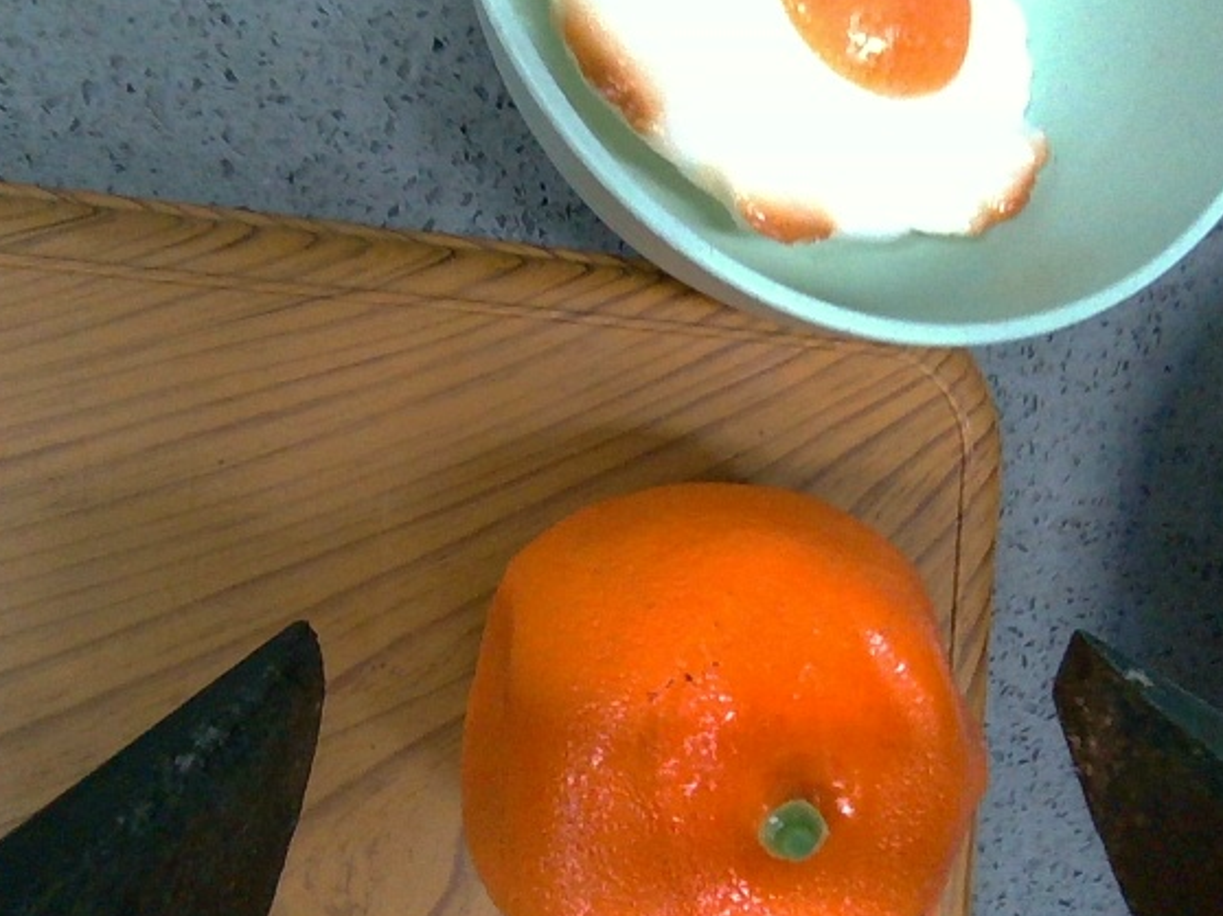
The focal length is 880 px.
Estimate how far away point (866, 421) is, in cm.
16.5
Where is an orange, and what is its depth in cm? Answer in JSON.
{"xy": [724, 750], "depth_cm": 9.7}
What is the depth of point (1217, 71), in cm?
14.1
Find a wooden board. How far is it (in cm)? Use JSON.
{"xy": [193, 430], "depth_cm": 13.6}
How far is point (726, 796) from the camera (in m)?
0.10
